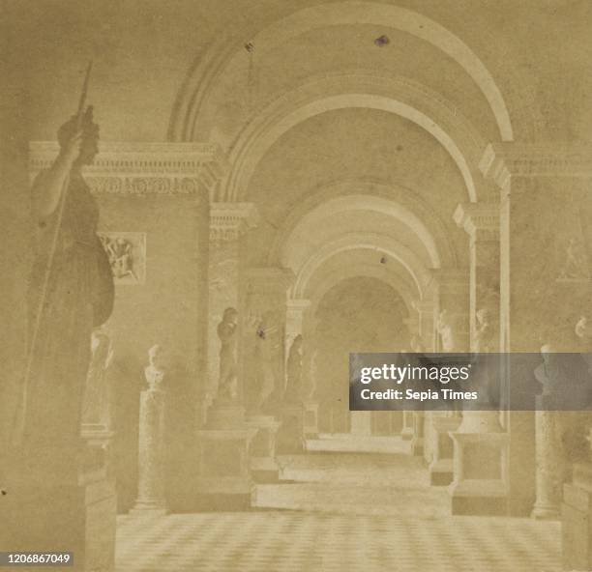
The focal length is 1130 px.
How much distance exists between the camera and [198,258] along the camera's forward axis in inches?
575

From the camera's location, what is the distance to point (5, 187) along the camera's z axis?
9.00 m

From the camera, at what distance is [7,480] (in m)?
7.82

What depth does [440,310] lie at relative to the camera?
77.7 ft

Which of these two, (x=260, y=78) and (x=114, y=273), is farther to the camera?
(x=260, y=78)

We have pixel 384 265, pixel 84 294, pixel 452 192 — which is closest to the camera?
pixel 84 294

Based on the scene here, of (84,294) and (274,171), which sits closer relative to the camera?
(84,294)

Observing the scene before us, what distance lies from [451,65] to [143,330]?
7373mm

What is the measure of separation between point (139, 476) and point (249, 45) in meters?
5.70

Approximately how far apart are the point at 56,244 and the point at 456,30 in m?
8.09

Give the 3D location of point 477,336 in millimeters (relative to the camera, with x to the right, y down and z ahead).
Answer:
(2541, 711, 15766)

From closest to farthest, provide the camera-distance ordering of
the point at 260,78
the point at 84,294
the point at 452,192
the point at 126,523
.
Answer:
the point at 84,294 → the point at 126,523 → the point at 260,78 → the point at 452,192

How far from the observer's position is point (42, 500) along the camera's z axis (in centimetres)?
789

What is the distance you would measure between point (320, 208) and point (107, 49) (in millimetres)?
11981

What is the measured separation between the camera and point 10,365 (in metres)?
8.19

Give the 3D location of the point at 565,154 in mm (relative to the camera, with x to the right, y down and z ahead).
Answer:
(3462, -1697, 14461)

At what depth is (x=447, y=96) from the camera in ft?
61.9

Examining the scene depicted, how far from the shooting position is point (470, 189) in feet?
65.6

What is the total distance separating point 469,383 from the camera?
16.2 metres

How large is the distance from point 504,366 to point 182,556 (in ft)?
18.6

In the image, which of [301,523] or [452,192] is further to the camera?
[452,192]

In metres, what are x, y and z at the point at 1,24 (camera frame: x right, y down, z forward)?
(-2.86, -2.54, 10.95)

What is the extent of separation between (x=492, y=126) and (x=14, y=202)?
37.9 ft
